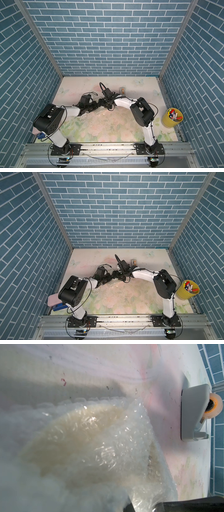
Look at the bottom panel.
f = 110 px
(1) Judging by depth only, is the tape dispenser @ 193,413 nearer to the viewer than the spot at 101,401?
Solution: No.
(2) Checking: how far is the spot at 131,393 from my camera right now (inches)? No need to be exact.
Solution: The distance from the camera to the spot at 131,393 is 5 in.
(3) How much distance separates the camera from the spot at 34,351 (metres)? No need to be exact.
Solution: The spot at 34,351 lies at roughly 0.08 m from the camera.
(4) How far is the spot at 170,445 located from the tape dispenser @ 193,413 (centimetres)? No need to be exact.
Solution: A straight line from the spot at 170,445 to the tape dispenser @ 193,413 would be 9 cm long.
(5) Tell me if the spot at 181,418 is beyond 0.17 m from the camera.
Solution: Yes.
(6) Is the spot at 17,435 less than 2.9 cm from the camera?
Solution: No.
